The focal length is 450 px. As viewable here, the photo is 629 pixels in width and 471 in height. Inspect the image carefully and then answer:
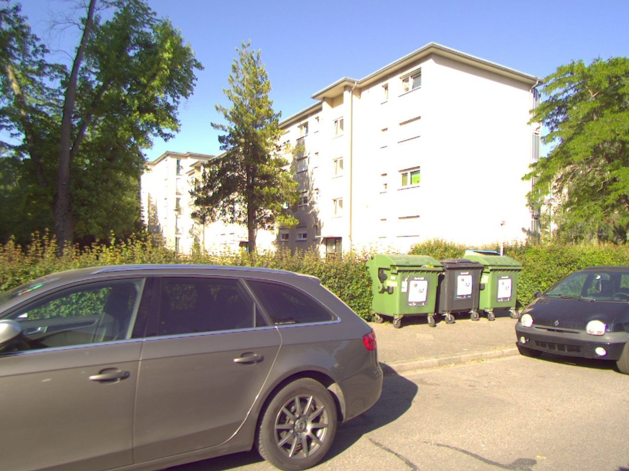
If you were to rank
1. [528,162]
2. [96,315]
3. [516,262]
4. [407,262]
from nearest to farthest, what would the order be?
1. [96,315]
2. [407,262]
3. [516,262]
4. [528,162]

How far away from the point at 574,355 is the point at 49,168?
65.3ft

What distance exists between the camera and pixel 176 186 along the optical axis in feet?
207

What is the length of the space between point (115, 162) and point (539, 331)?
18.3 meters

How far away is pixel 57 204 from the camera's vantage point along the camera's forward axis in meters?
18.6

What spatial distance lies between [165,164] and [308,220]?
35.2 metres

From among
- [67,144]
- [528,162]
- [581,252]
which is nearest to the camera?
[581,252]

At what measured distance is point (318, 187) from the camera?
112ft

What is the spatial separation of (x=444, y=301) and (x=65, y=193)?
16.3 meters

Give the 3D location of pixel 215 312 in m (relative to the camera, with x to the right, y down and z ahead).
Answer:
(-0.88, 0.66, 3.95)

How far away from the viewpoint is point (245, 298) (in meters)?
3.22

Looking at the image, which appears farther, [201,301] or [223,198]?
[223,198]

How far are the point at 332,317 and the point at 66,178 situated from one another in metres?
18.9

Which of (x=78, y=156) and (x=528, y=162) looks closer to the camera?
(x=78, y=156)

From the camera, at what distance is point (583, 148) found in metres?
20.4

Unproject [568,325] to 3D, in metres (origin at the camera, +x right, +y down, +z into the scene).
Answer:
(3.58, 1.23, 6.50)

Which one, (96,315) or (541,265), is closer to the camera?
(96,315)

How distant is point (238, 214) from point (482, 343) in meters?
26.7

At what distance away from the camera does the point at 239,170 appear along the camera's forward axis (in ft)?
98.1

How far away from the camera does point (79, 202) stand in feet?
61.6

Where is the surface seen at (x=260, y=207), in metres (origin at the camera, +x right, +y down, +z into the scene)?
(-3.85, -1.95, 32.15)

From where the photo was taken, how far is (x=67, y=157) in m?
19.3

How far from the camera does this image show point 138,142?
21.5m
